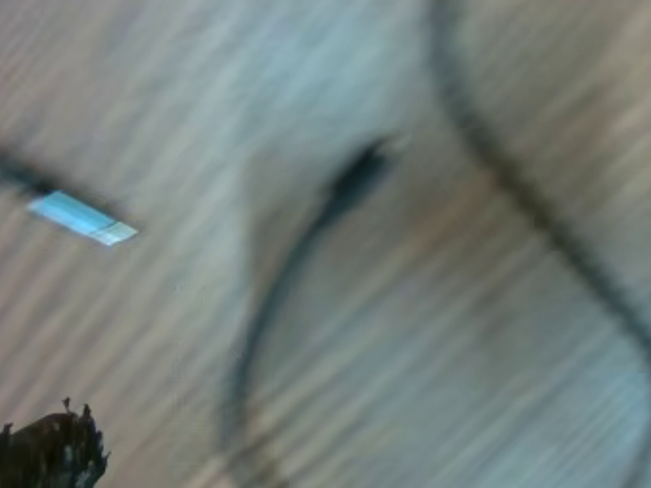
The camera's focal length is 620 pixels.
Left/right offset of the connector at pixel (56, 207) with respect to the end effector in mm? -> left: 118
